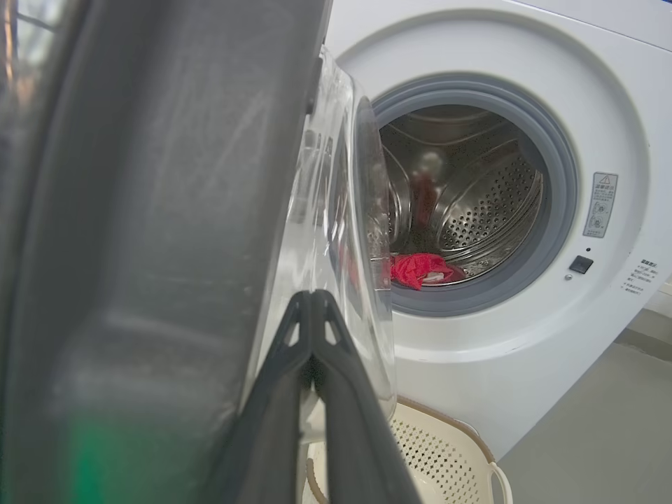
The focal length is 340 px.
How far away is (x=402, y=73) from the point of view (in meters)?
0.407

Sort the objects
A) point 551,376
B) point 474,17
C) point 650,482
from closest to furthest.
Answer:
point 474,17 < point 551,376 < point 650,482

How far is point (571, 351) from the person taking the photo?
0.513 m

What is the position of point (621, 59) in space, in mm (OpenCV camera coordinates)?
(296, -199, 349)

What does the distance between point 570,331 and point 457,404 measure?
0.220 metres

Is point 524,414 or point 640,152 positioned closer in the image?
point 640,152

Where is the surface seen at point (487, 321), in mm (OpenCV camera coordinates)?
(235, 108, 543)

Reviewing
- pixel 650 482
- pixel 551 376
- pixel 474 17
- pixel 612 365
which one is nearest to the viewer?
pixel 474 17

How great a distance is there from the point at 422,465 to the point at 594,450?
471 mm

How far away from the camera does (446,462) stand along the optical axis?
24.36 inches

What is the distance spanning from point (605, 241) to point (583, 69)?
219 mm

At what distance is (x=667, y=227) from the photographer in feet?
1.361

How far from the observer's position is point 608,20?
0.338 m

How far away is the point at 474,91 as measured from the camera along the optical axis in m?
0.402

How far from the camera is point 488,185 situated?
0.757m

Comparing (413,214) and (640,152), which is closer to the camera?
(640,152)

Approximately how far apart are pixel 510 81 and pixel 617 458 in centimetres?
90.2

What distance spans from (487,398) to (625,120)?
0.446 metres

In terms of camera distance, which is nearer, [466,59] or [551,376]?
[466,59]

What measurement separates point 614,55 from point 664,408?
3.670 feet

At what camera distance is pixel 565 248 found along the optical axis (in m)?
0.471

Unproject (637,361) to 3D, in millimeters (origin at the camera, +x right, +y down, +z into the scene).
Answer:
(1005, 365, 1163)

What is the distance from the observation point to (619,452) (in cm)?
80.9
